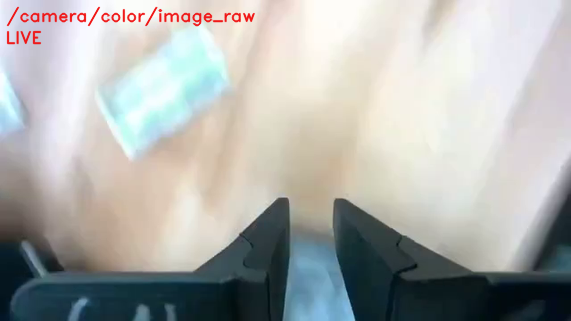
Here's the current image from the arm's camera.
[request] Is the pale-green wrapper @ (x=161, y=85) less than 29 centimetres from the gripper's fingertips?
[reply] yep
